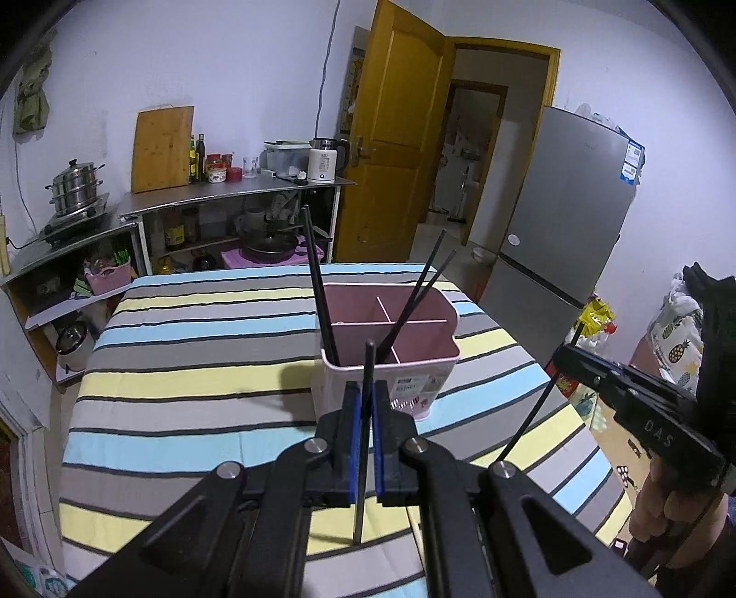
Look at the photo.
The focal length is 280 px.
pixel (570, 225) depth = 90 cm
pixel (197, 466) range from camera = 23 cm
Euclidean pixel (401, 502)–pixel (450, 404) = 32 cm
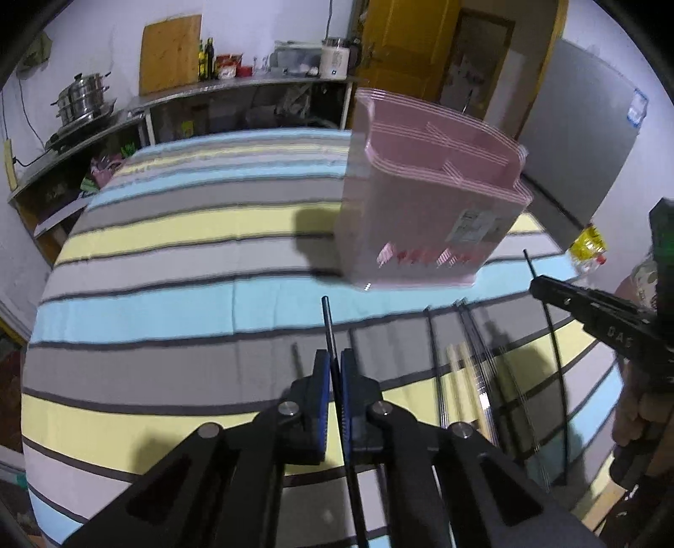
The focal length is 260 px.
pixel (480, 98) depth = 250 cm
pixel (438, 391) range from camera = 17 cm
Euclidean pixel (423, 351)–pixel (438, 391) = 3 cm
